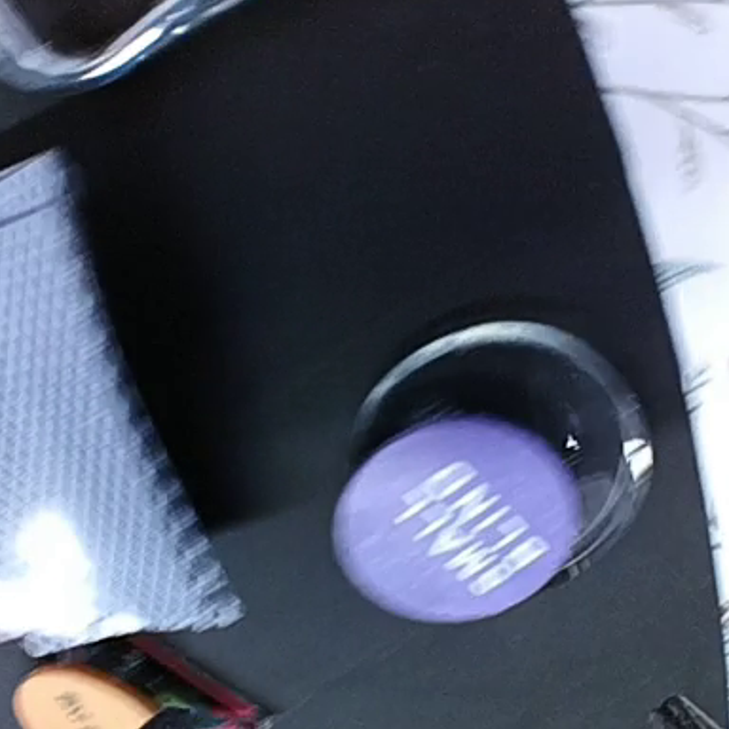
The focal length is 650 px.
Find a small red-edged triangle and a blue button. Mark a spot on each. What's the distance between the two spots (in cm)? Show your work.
Small red-edged triangle: pixel (183, 690), depth ≈ 15.8 cm
Blue button: pixel (458, 519), depth ≈ 12.4 cm
Offset in the image plane ≈ 9.1 cm
Depth offset = 15.8 - 12.4 = 3.4 cm
Total distance = √(offset in the image plane² + depth offset²) = √(9.1² + 3.4²) = 9.7 cm
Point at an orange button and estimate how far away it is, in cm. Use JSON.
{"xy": [69, 714], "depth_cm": 15.2}
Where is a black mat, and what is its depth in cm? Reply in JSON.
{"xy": [335, 186], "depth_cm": 11.3}
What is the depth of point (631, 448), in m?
0.134
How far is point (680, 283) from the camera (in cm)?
12.0
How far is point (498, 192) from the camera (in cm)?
11.3
